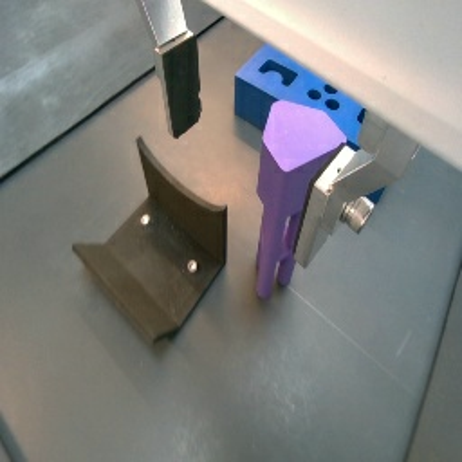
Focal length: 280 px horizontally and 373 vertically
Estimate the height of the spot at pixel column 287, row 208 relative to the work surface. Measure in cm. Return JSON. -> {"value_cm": 11.9}
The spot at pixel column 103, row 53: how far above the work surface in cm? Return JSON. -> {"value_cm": 3.9}
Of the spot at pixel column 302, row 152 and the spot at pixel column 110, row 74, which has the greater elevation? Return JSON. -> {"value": "spot at pixel column 302, row 152"}
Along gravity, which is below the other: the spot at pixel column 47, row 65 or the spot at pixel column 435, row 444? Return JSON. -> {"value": "spot at pixel column 435, row 444"}
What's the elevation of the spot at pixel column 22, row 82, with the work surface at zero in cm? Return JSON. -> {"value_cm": 5.2}
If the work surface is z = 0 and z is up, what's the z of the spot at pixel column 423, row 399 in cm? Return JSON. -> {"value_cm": 0.0}
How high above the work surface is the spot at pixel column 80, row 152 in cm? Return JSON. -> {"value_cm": 0.0}
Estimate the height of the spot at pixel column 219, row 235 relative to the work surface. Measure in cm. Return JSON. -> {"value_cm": 4.3}
